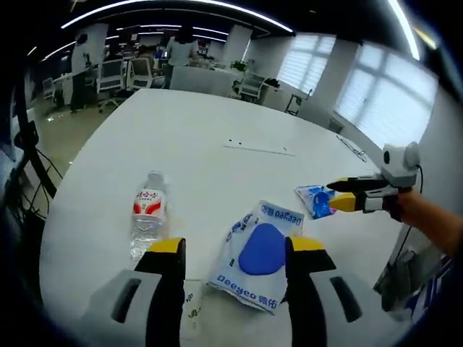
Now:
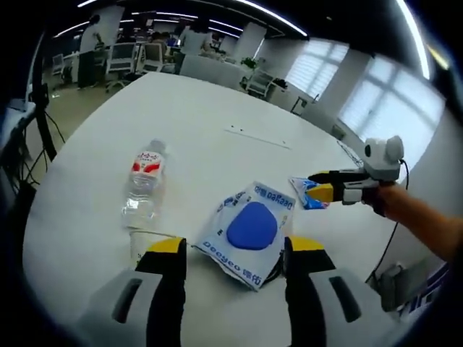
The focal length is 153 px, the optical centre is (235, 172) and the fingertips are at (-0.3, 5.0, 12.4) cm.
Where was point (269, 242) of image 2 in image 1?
[281, 263]
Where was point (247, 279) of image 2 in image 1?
[263, 305]
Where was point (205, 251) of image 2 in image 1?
[220, 285]
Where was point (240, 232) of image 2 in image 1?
[252, 258]
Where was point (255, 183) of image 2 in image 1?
[261, 203]
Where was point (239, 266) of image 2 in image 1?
[255, 294]
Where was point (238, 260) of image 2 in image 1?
[253, 288]
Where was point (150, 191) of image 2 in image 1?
[154, 233]
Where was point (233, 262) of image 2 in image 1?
[248, 291]
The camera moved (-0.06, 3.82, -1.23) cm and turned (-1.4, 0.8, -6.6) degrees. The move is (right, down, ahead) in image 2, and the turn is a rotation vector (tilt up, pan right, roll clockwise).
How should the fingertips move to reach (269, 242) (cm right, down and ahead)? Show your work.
In image 1: (281, 263)
Lens distortion: too large to triangulate
Estimated depth ≈ 22.1 cm
Right of the camera ≈ 5.4 cm
Down from the camera ≈ 11.2 cm
From the fingertips = (right, down, depth) - fingertips = (5.4, 11.2, 22.1) - (-0.3, 5.0, 12.4) = (5.7, 6.2, 9.7) cm
If I closed now, would that point be between the fingertips? no
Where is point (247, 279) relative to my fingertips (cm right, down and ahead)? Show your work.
In image 1: (263, 305)
Lens distortion: too large to triangulate
Estimated depth ≈ 15.2 cm
Right of the camera ≈ 1.4 cm
Down from the camera ≈ 13.1 cm
From the fingertips = (right, down, depth) - fingertips = (1.4, 13.1, 15.2) - (-0.3, 5.0, 12.4) = (1.7, 8.1, 2.8) cm
If I closed now, would that point be between the fingertips? no
